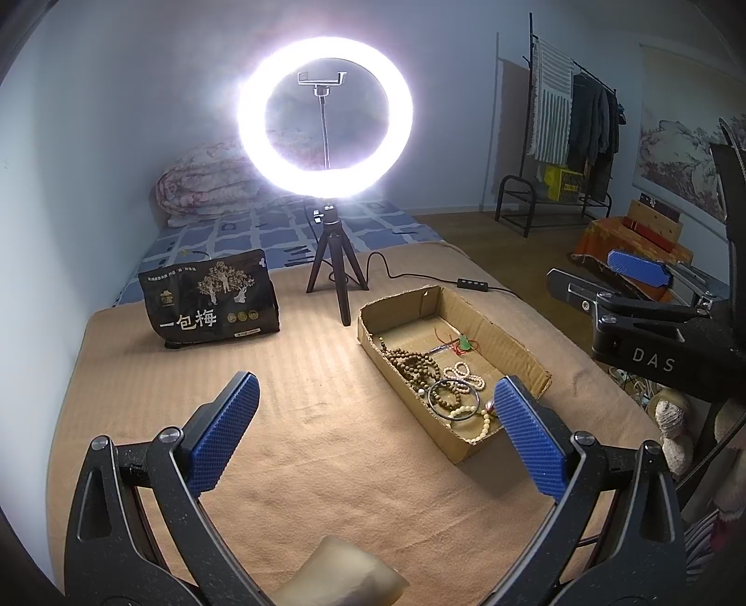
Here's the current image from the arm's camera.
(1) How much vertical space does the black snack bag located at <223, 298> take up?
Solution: roughly 5.3 in
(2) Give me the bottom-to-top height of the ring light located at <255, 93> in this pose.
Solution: roughly 17.5 in
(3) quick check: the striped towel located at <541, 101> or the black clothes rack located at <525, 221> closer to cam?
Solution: the striped towel
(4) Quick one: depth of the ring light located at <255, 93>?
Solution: roughly 12.2 in
